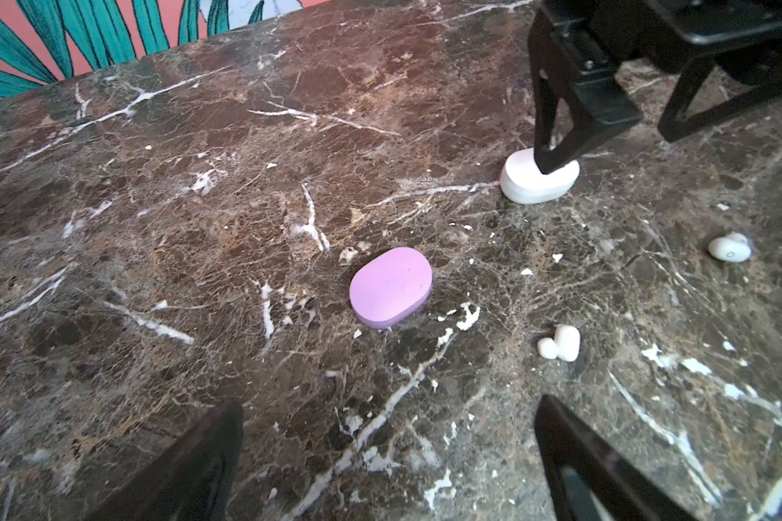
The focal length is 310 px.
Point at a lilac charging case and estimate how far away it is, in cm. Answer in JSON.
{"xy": [390, 289], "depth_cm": 20.6}
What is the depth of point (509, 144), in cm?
29.8
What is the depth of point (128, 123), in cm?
34.0
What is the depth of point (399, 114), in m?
0.326
